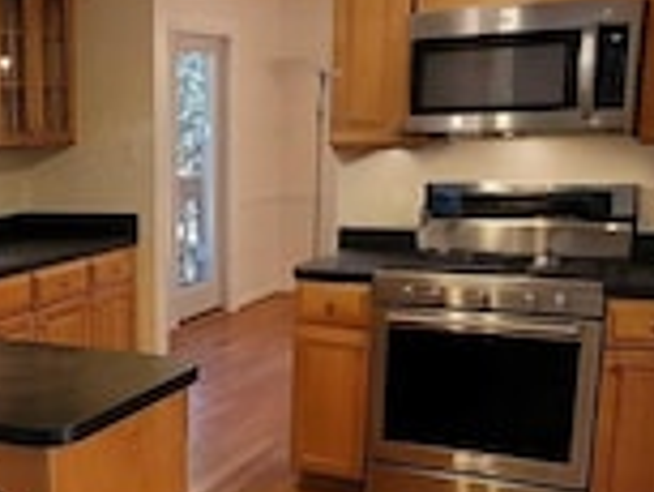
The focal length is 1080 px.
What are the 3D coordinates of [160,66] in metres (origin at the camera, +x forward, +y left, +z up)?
(4.90, 0.78, 0.80)

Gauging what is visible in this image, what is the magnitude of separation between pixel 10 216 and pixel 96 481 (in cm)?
321

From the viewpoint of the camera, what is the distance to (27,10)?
4.57 metres

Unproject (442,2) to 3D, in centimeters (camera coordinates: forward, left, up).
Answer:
(411, -35, 84)

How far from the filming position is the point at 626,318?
11.9ft

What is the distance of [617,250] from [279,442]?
4.98ft

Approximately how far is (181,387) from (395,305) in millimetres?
1642

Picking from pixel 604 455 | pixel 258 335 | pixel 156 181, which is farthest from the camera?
pixel 258 335

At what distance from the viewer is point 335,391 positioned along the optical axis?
3.99 m

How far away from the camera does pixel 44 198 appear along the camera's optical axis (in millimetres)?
5044

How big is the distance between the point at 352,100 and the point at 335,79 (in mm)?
110

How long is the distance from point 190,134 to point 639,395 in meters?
4.16

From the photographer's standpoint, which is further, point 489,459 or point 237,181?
point 237,181

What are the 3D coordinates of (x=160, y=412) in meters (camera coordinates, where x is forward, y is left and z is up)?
(2.21, 0.35, -0.35)

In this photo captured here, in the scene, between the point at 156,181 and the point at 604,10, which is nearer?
the point at 604,10

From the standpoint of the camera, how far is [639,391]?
3.66 m

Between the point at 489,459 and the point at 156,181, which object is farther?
the point at 156,181

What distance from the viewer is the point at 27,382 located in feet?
7.02

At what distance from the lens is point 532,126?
4.00 m

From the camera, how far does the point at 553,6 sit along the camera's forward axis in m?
3.95

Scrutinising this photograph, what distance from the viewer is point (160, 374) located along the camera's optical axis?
2.22 m

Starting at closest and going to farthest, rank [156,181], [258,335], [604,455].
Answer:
[604,455] < [156,181] < [258,335]

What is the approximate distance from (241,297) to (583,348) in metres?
4.36
